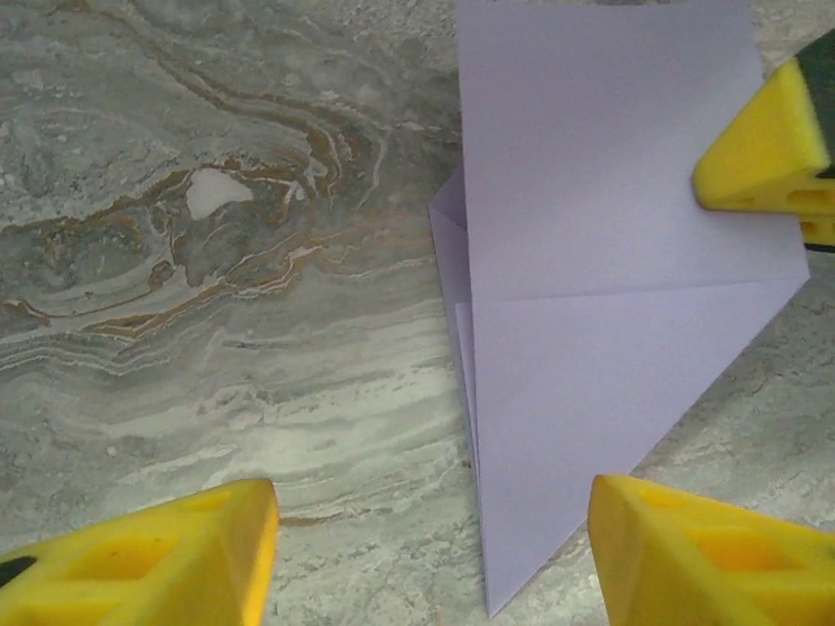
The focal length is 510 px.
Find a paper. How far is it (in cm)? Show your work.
Position in the image: (602, 296)
Endpoints: (447, 312), (806, 260)
Size in pixels = √((806 − 447)² + (312 − 260)²) = 363 px
Real size ≈ 10.7 cm
Depth = focal length × real size ÷ size in pixels = 510 × 10.7 ÷ 363 = 15.0 cm
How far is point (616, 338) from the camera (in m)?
0.153
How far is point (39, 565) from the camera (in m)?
0.063
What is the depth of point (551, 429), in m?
0.155
